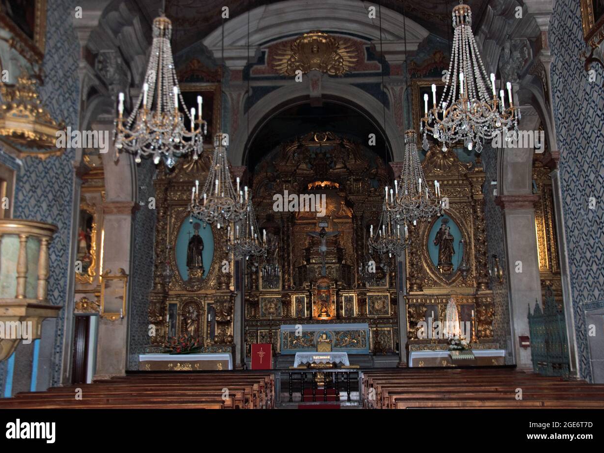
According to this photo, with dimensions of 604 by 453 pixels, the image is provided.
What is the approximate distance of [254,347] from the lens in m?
13.3

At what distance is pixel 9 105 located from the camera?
22.4ft

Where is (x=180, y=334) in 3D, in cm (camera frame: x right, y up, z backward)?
(-281, -251, -1387)

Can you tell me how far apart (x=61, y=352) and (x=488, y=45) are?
33.2 ft

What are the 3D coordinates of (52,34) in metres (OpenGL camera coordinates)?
(-3.66, 2.82, -8.79)

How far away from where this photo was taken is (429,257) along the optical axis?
46.1 feet

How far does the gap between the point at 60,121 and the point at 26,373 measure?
343 centimetres

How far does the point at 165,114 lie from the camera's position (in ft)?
21.3

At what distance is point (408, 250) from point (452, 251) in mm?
1014

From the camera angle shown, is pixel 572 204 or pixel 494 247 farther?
pixel 494 247

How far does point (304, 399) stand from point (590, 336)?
6.13 meters

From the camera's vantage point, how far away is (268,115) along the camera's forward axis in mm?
14981

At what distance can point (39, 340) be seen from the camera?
27.1 ft

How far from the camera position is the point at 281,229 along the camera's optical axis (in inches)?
761

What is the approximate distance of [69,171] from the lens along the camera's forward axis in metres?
9.19

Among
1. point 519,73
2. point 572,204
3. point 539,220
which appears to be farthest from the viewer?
point 539,220

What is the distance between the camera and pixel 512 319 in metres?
12.1

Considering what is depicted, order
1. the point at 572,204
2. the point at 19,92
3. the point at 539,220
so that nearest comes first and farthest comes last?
1. the point at 19,92
2. the point at 572,204
3. the point at 539,220

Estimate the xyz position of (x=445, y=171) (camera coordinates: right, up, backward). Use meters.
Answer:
(3.40, 1.29, -14.25)

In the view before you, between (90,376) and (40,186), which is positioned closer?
(40,186)

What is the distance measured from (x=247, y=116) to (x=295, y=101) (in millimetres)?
1316

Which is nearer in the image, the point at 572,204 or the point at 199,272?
the point at 572,204

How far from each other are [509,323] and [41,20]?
10.0m
